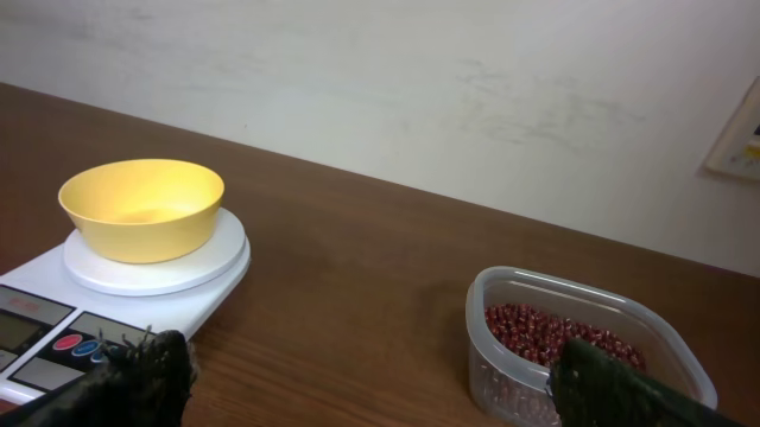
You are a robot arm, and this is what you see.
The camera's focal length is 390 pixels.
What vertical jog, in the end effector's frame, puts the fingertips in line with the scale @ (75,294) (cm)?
down by 10.4
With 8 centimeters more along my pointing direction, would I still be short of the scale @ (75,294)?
Yes.
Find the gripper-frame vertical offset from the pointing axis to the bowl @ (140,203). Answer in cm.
down by 7.2
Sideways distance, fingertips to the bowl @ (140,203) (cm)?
left by 22.7
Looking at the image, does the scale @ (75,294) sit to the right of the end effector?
No.
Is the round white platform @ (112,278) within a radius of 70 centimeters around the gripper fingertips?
Yes.
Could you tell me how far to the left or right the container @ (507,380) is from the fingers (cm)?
right by 8.4
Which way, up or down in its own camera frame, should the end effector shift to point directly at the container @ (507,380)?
down
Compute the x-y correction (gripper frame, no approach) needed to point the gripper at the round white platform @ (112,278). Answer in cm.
left by 20.3 / down by 9.5
